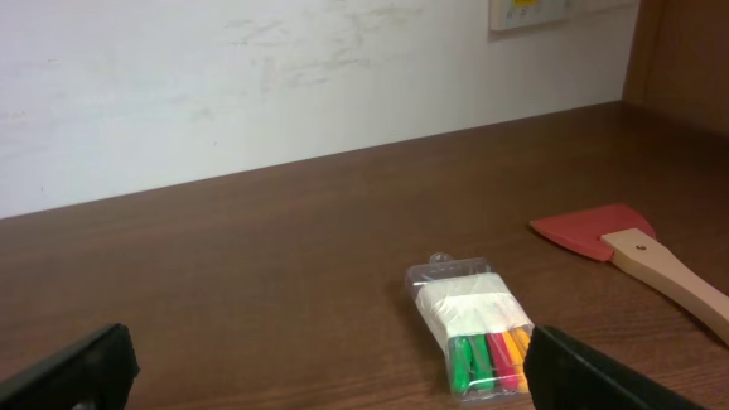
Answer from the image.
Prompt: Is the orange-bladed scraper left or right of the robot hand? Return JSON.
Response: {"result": "right"}

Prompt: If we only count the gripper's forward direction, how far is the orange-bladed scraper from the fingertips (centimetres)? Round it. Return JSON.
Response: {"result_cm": 25}

